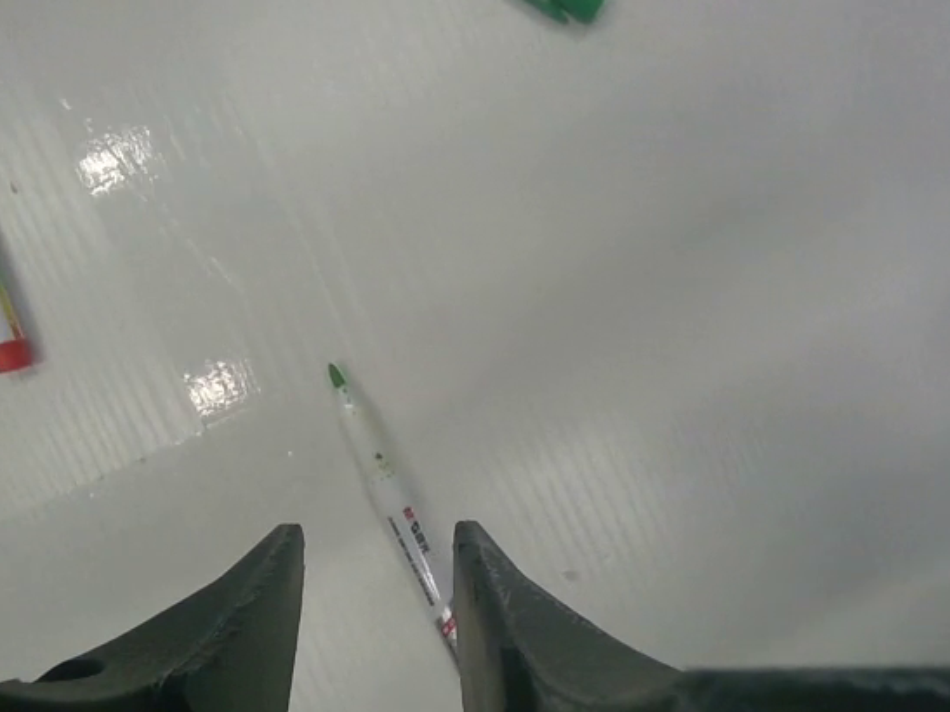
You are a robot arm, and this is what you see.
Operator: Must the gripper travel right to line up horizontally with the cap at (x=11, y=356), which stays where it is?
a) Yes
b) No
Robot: b) No
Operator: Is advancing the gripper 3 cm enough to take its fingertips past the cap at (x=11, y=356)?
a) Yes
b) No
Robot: b) No
